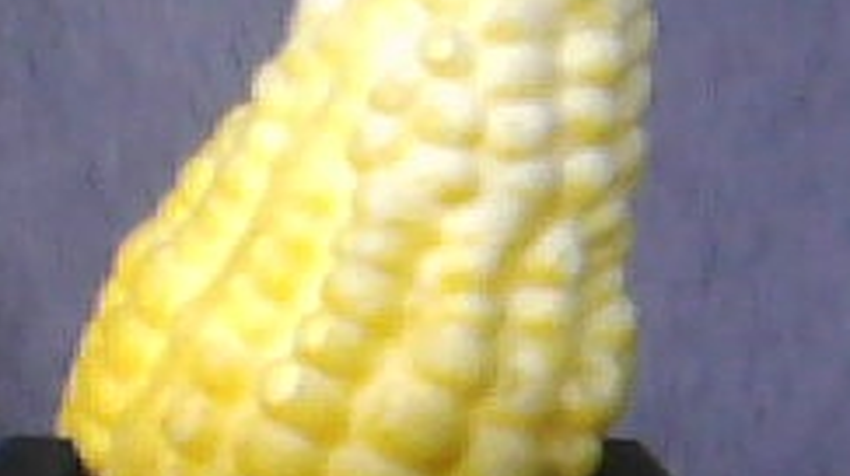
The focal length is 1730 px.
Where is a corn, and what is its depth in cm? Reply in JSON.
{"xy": [355, 362], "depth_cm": 10.3}
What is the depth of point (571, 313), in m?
0.10
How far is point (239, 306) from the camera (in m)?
0.11
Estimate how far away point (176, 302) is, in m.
0.11
